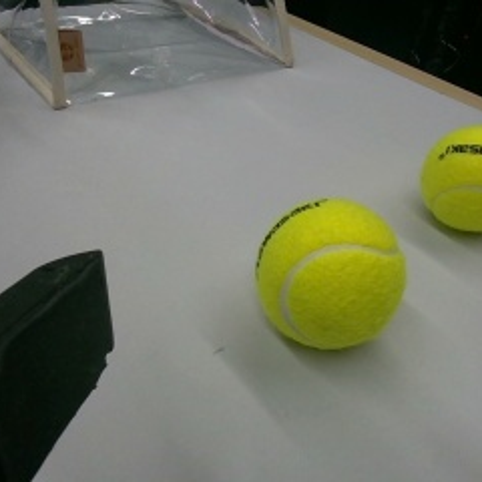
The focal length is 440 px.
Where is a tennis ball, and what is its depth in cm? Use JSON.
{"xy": [330, 264], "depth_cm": 16.6}
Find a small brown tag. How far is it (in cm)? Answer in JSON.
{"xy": [71, 35], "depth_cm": 32.7}
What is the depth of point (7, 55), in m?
0.407
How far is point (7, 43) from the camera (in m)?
0.420
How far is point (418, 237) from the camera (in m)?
0.279
